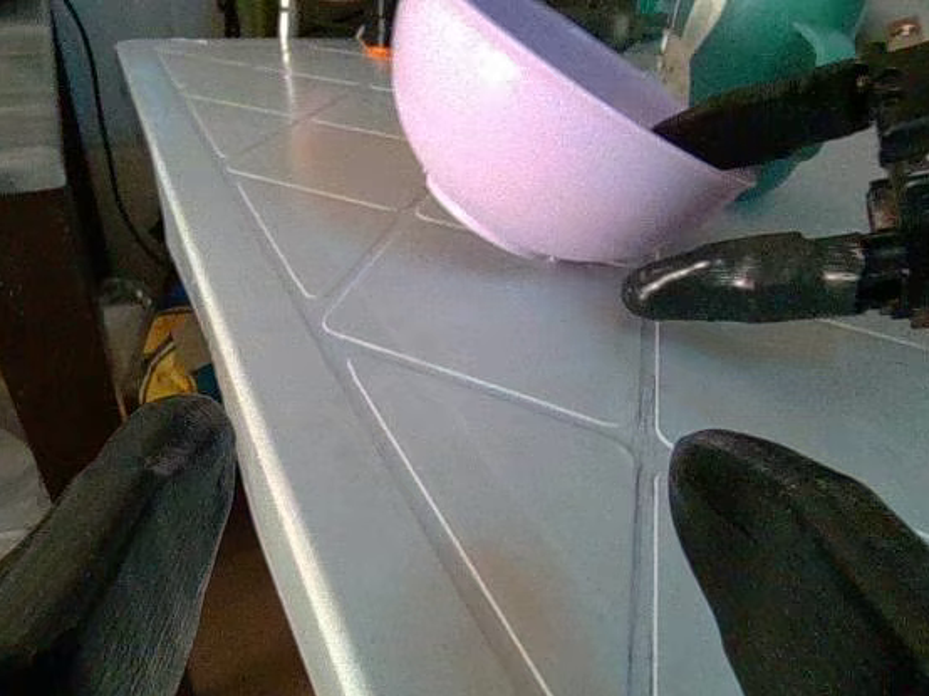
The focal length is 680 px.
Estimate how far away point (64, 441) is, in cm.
44.5
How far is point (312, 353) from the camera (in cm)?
19.9
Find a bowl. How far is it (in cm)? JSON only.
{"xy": [527, 118], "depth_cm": 19.3}
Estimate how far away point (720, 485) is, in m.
0.088
